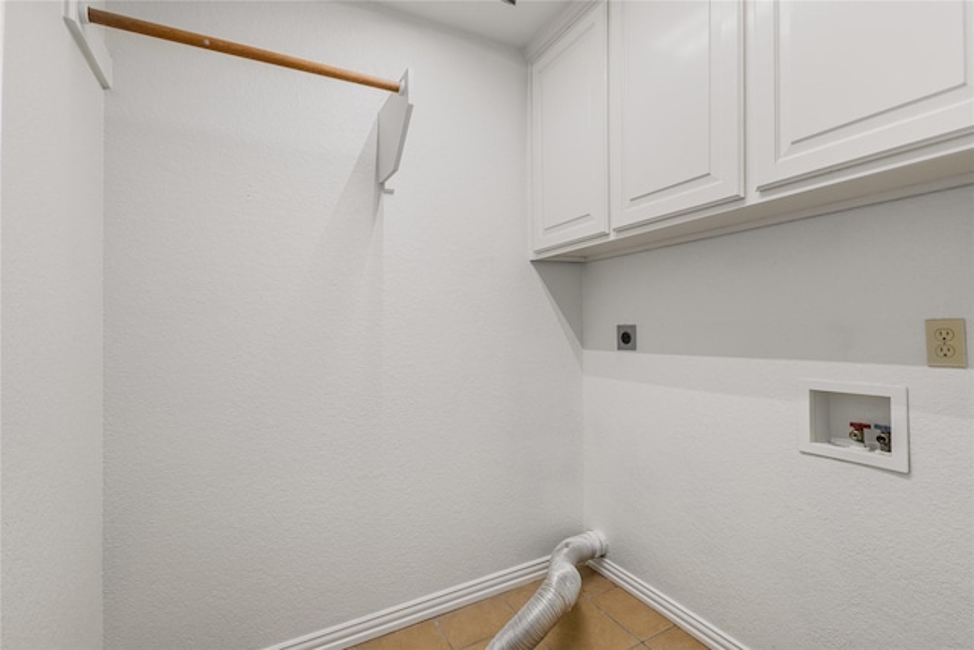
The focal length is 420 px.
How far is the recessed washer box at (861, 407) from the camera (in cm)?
109.8
